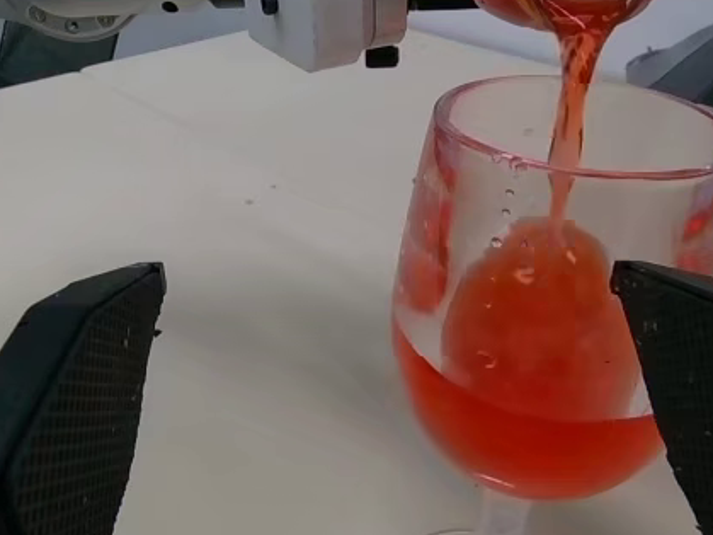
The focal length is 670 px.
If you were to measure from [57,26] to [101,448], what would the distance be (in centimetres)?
19.2

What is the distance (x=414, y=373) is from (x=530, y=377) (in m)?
0.032

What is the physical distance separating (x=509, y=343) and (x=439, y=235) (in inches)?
1.15

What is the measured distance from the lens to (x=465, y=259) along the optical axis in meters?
0.156

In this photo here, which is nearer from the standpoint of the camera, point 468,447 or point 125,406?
point 125,406

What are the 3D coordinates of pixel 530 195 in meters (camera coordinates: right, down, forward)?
(0.036, -0.015, 0.142)

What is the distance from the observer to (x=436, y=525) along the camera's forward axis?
27.1cm

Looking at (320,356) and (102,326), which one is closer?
(102,326)

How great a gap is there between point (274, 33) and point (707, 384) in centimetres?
14.7

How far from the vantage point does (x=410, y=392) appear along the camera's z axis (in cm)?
17.6

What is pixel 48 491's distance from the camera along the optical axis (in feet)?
0.209

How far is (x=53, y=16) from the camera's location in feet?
0.712

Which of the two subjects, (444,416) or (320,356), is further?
(320,356)

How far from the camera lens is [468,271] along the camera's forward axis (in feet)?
0.509

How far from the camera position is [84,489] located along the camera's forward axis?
0.071 metres

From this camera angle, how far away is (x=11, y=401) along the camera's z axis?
6.2cm

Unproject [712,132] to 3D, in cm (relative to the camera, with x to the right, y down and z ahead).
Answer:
(8.6, -3.3, 16.4)

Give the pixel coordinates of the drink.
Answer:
[572, 118]
